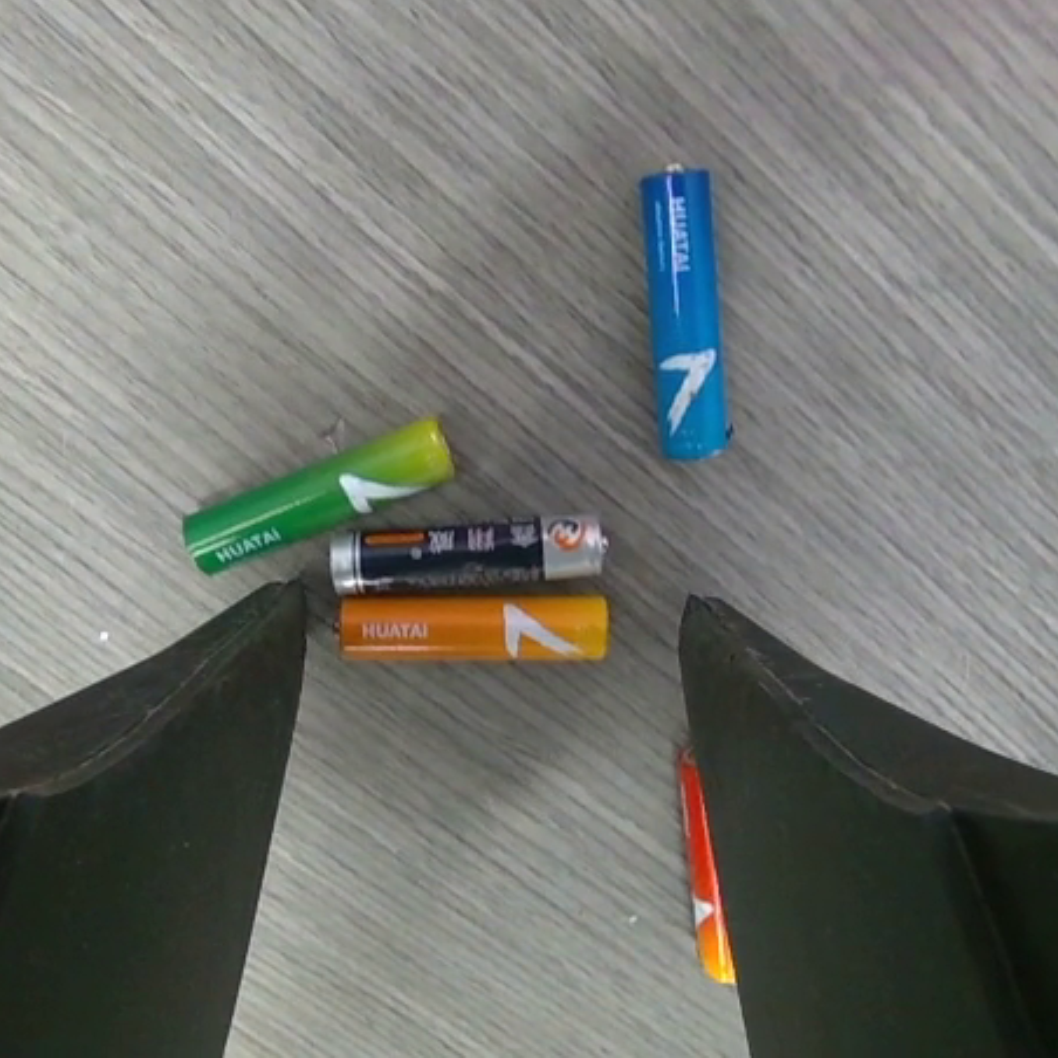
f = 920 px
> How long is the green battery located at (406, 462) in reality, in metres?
0.04
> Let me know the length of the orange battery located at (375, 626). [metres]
0.04
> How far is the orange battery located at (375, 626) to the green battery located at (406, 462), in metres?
0.03
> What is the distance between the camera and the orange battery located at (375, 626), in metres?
0.14
